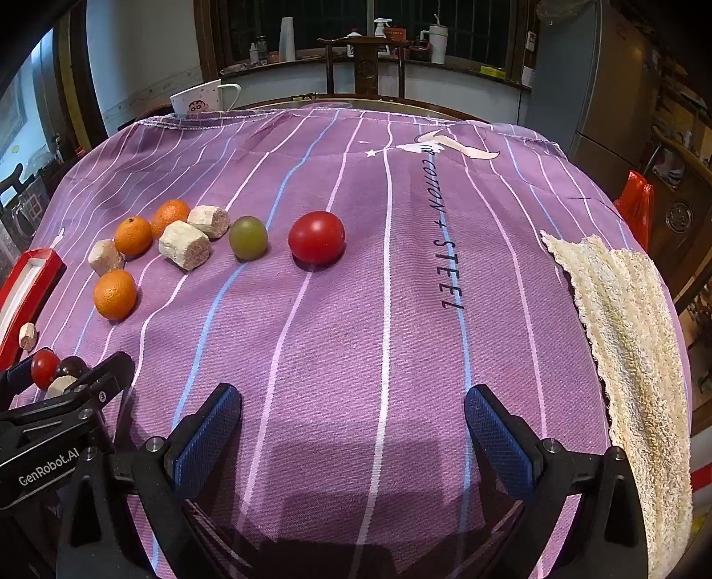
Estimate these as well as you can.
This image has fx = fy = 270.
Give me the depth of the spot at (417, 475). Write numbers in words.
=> ninety millimetres
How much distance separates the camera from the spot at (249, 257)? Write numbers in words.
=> one hundred fifty-seven millimetres
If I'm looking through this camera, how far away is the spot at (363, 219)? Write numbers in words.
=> one hundred seventy-seven millimetres
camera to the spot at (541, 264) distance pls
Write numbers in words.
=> one hundred fifty-six millimetres
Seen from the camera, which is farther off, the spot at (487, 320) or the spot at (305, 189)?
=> the spot at (305, 189)
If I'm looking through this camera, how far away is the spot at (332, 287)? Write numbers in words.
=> one hundred forty-three millimetres
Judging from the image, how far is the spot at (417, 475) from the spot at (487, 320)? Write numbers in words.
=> eighty-five millimetres
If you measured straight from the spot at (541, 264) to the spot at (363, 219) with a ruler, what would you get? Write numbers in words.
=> one hundred thirty millimetres
